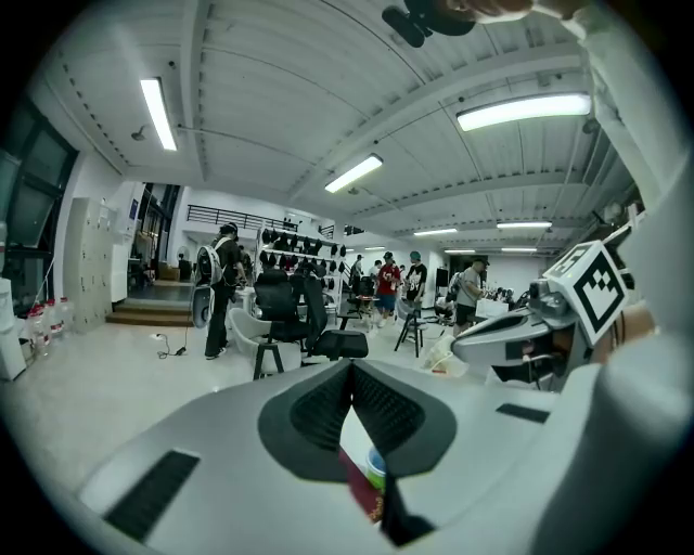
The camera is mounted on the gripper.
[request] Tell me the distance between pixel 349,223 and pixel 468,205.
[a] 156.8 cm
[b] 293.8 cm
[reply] b
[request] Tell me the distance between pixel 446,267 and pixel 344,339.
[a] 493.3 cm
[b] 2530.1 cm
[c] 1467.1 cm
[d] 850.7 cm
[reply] a
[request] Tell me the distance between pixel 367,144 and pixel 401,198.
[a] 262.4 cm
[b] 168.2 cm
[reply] b
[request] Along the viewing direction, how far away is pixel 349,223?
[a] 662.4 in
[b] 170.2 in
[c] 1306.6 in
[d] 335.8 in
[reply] b
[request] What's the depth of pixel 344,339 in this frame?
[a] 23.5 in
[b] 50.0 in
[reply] b
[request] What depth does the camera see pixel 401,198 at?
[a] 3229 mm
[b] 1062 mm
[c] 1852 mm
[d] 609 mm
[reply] a
